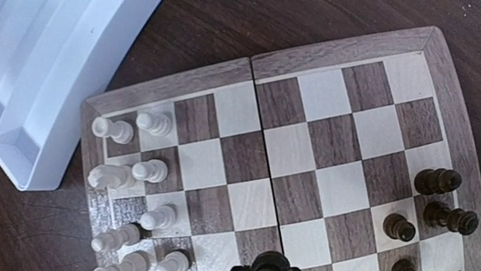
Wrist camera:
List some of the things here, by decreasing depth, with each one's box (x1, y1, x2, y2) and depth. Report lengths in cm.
1. white chess piece: [92, 116, 134, 144]; 19.3 cm
2. white chess piece: [136, 112, 173, 137]; 19.2 cm
3. white chess piece: [131, 159, 168, 183]; 18.4 cm
4. white chess piece: [139, 205, 177, 231]; 18.1 cm
5. white chess piece: [88, 165, 136, 189]; 16.7 cm
6. white chess piece: [91, 224, 140, 253]; 16.2 cm

